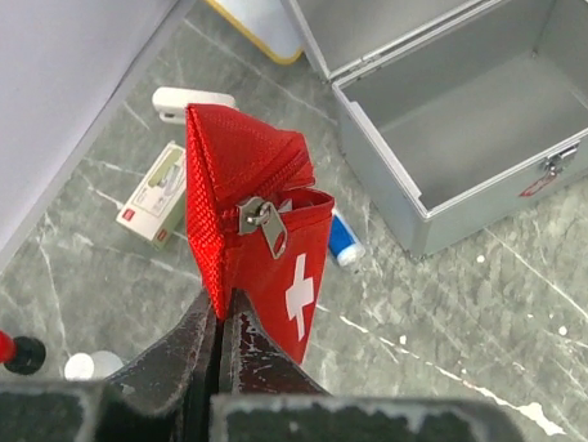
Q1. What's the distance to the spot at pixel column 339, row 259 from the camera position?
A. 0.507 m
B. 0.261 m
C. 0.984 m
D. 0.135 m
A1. A

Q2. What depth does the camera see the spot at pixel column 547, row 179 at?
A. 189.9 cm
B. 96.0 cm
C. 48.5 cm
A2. C

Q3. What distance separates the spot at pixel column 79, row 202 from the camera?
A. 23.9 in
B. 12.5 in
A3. A

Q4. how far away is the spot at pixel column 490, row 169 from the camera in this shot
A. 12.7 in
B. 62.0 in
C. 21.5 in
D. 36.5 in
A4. C

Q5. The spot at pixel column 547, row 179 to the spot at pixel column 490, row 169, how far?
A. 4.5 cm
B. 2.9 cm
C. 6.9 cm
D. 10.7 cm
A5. C

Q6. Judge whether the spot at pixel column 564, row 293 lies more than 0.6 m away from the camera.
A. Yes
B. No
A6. B

